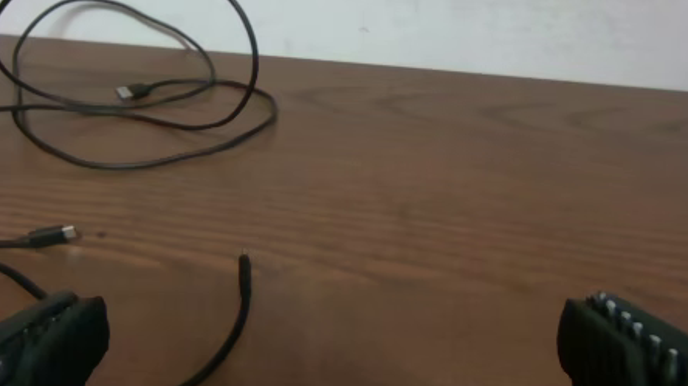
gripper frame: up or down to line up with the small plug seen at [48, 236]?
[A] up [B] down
B

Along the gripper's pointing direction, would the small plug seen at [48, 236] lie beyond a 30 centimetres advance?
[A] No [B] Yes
A

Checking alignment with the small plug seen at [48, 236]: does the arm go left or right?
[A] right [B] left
B

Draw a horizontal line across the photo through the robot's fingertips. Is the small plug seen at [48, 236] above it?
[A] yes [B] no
A

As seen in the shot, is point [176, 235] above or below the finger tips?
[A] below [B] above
B

